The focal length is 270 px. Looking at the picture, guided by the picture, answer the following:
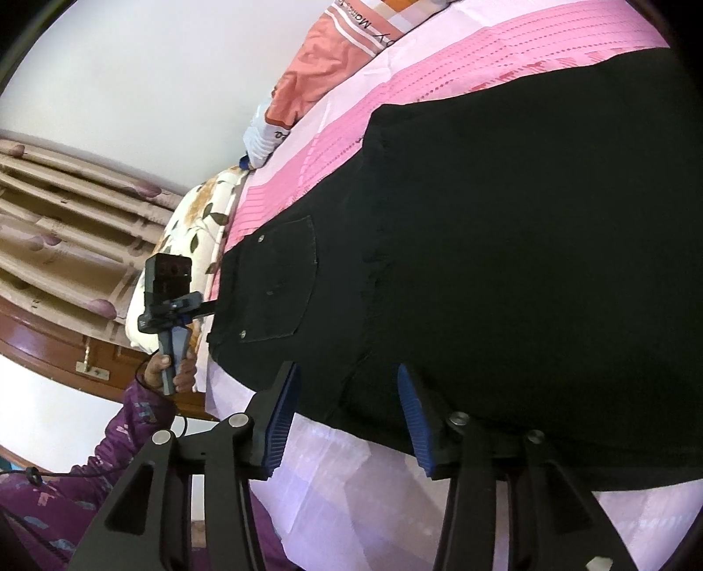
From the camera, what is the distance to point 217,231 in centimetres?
64.9

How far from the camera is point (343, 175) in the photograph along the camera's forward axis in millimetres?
221

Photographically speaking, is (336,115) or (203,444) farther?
(336,115)

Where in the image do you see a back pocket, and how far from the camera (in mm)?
(276, 281), 254 mm

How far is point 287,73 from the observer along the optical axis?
40.2 centimetres

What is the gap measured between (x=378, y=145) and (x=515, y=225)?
125 millimetres

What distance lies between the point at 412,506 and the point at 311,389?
0.101 meters

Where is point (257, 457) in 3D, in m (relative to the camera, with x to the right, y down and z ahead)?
(-0.028, 0.047, 0.068)

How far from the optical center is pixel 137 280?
35.54 inches

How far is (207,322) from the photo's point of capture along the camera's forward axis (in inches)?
23.16

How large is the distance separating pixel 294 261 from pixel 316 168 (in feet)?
0.528

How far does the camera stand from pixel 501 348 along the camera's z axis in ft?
0.321

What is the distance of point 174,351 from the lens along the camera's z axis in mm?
343

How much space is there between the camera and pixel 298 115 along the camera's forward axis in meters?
0.500

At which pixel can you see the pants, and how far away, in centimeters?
[505, 263], 10.4 centimeters

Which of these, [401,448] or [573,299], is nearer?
[573,299]

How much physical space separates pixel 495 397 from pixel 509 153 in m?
0.117

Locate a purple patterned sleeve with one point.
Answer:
(128, 421)

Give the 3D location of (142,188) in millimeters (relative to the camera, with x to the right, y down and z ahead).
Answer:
(-910, -489, 852)
